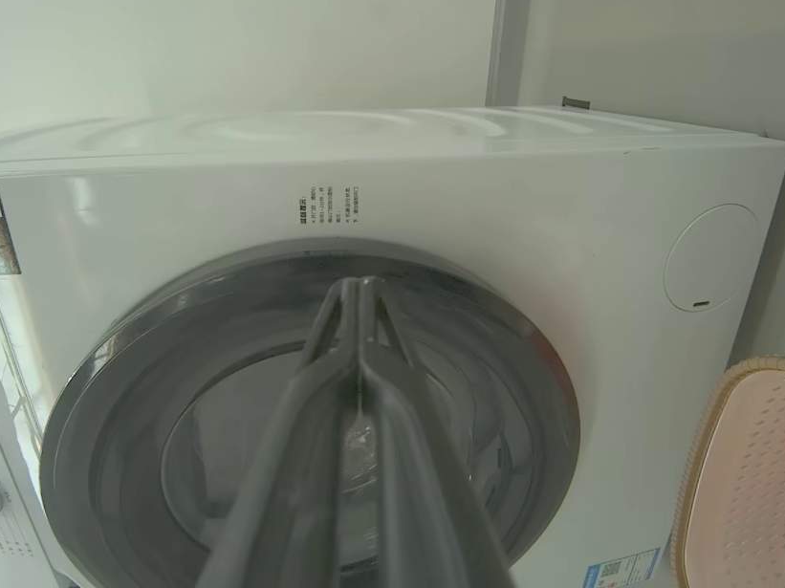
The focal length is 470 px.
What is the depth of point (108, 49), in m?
0.797
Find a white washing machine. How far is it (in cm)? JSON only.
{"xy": [92, 264], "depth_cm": 36.1}
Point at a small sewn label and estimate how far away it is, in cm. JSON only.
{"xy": [329, 204], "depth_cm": 37.1}
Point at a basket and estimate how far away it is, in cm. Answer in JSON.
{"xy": [780, 395], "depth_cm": 35.5}
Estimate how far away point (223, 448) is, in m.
0.467
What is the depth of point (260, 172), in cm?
35.6
